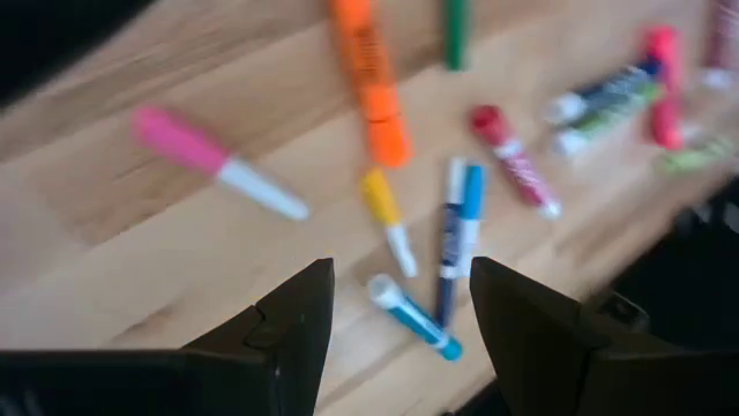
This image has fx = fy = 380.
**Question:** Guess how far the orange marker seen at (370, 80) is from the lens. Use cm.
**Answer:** 18.1cm

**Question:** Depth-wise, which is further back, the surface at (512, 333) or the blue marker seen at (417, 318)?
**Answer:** the blue marker seen at (417, 318)

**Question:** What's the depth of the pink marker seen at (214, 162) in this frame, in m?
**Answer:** 0.163m

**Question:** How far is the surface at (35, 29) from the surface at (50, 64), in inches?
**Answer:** 0.4in

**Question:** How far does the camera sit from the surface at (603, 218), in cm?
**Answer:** 37.3cm

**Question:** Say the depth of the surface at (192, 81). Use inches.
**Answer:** 6.1in

